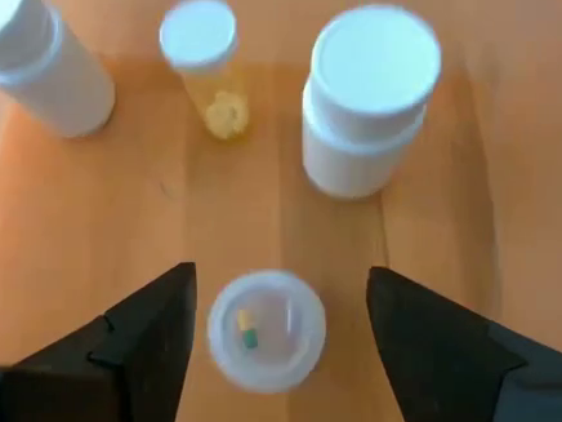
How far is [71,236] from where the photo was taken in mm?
191

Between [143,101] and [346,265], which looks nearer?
[346,265]

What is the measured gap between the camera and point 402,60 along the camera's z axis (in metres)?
0.122

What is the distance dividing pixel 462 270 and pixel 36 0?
0.195 meters

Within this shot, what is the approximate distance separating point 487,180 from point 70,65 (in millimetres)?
184

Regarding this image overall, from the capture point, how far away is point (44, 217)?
0.637 ft

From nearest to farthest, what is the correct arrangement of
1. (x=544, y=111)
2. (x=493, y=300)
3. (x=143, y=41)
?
(x=493, y=300)
(x=544, y=111)
(x=143, y=41)

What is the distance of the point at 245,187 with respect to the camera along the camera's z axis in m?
0.192

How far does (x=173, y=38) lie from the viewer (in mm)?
140

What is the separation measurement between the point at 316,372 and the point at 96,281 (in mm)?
105

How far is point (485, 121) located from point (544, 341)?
9.5cm

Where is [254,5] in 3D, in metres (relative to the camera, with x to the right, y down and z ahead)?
(-0.015, -0.110, 0.224)

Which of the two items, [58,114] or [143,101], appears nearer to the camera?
[58,114]

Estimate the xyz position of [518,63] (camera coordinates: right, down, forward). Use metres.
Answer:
(0.111, -0.069, 0.203)

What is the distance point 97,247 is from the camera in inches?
7.42

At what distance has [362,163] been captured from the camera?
0.139m

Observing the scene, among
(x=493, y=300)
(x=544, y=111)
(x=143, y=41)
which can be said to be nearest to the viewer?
(x=493, y=300)

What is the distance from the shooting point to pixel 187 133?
0.662 ft

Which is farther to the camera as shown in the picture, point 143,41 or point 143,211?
point 143,41

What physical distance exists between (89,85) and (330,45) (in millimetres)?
116

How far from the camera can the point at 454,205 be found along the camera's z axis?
0.185m

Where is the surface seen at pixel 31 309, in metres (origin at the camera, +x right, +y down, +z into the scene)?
(-0.115, 0.045, 0.182)

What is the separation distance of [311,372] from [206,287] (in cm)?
5.6
